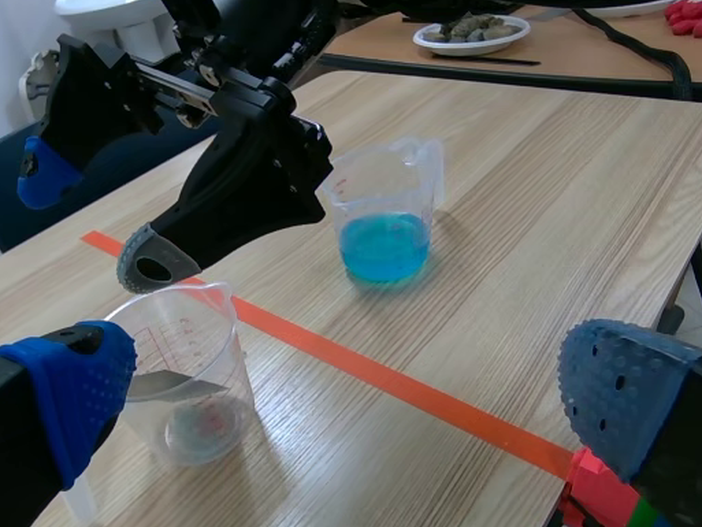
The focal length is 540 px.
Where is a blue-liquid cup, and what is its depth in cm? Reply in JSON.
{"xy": [387, 222], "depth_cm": 41.2}
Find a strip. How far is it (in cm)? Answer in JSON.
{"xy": [537, 451], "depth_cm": 31.3}
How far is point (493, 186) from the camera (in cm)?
53.9
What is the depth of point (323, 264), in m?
0.486
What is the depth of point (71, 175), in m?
0.292
